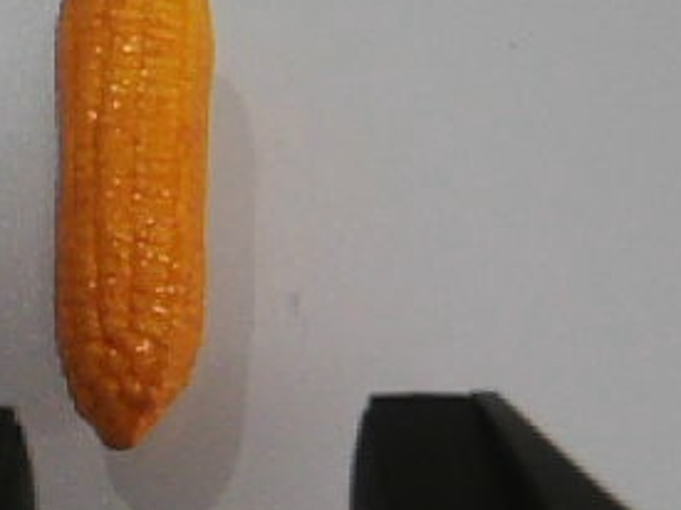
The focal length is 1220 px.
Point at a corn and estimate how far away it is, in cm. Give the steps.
Position in the image: (132, 196)
Edge pixels: (55, 200), (209, 200)
Span in the image = 209 - 55 = 154 px
Actual span: about 4.0 cm
Distance = focal length * actual span / span in the image = 1220 * 4.0 / 154 = 31.7 cm
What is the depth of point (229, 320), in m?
0.34
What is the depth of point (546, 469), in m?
0.10
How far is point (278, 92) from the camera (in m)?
0.37
